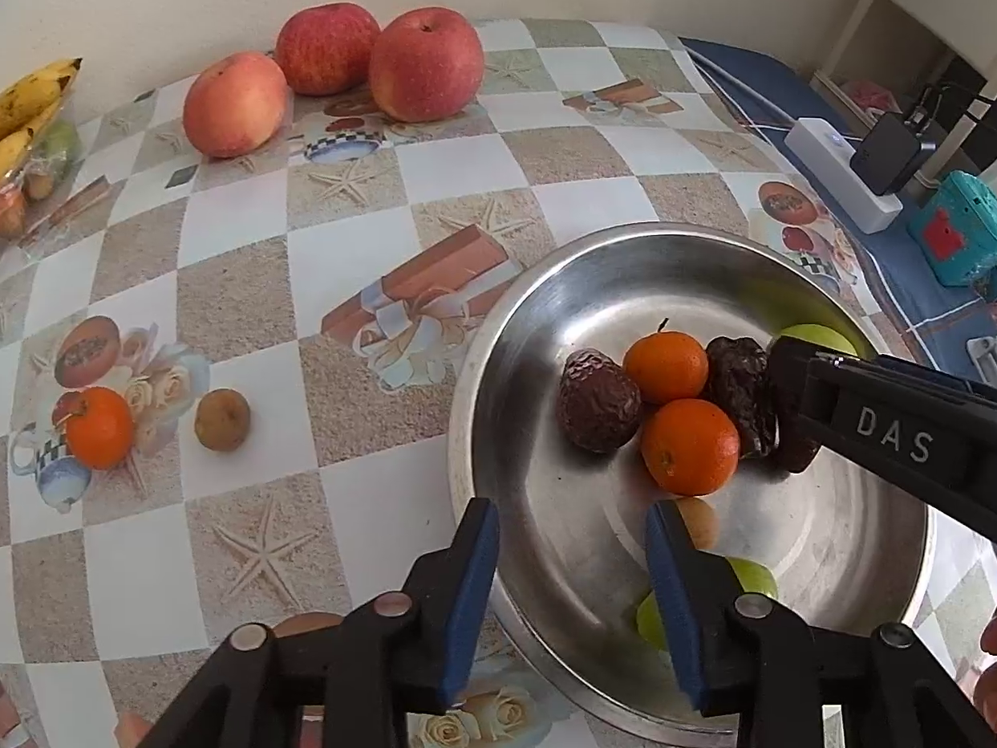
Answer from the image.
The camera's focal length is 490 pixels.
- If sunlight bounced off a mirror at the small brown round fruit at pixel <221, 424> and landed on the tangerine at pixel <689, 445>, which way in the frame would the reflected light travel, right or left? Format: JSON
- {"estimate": "right"}
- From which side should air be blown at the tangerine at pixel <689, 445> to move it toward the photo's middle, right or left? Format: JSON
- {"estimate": "right"}
